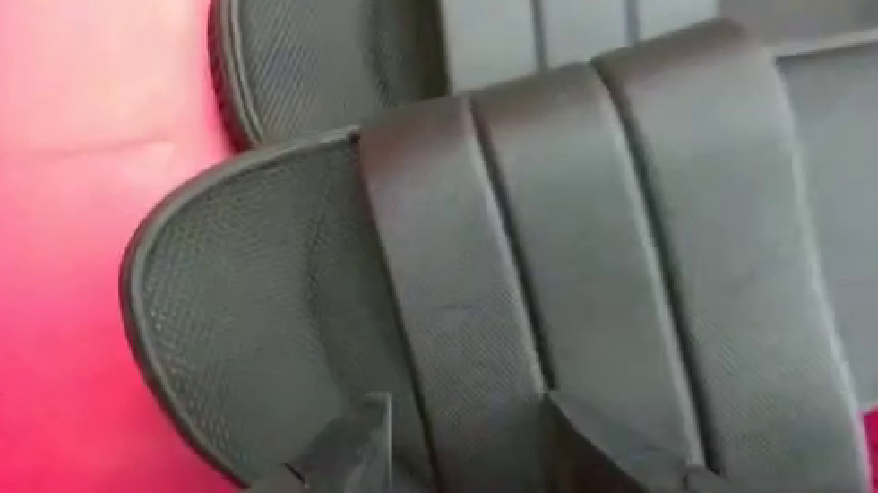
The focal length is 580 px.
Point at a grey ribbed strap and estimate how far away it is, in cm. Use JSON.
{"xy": [438, 219], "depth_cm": 10.6}
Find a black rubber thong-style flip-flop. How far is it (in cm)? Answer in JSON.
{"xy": [570, 232], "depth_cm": 10.5}
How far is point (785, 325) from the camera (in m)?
0.104
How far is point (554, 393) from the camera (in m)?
0.102
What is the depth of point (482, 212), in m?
0.106
